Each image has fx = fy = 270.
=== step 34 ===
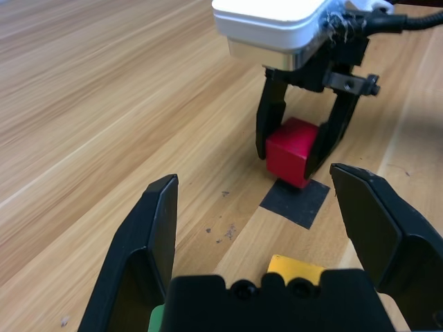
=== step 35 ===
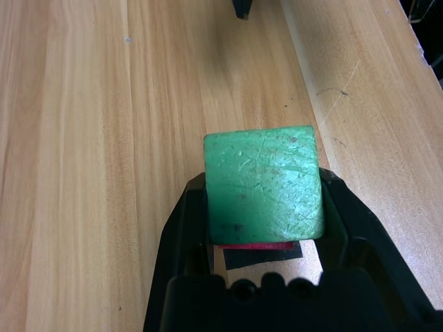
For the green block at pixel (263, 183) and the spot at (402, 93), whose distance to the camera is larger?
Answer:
The spot at (402, 93).
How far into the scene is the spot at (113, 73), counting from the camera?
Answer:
22.8 cm.
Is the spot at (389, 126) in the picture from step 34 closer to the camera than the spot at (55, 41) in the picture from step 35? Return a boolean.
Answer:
False
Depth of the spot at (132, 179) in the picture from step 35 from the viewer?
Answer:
19.9 cm.
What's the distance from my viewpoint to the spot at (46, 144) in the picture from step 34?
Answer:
32.8 cm.
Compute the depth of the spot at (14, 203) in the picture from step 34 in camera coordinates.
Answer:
27.3 cm.
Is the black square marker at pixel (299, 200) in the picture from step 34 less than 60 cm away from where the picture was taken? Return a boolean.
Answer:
True
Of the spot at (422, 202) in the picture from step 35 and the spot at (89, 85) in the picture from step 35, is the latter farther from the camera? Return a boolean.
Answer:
True
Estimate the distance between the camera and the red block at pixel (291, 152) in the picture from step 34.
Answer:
22.7 cm.
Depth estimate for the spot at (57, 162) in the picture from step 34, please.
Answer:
30.7 cm.
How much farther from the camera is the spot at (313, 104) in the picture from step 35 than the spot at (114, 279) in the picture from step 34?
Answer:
13.4 cm.
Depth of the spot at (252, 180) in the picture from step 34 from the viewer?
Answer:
27.7 cm.
